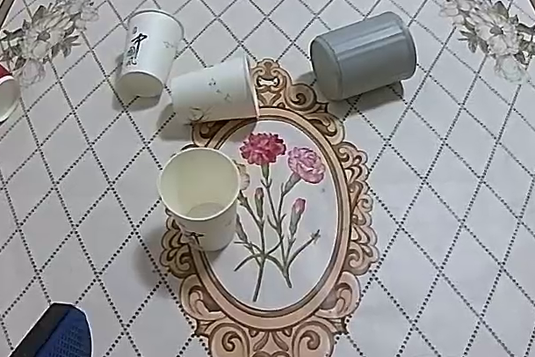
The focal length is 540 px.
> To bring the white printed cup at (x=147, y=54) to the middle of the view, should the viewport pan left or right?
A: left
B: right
A: left
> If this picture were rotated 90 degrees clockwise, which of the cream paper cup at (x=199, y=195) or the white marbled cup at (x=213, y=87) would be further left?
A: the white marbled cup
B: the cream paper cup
B: the cream paper cup
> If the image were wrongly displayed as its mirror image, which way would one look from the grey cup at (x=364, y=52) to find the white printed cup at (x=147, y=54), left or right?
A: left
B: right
B: right
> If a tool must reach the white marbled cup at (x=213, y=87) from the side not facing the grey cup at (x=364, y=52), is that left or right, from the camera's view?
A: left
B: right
A: left
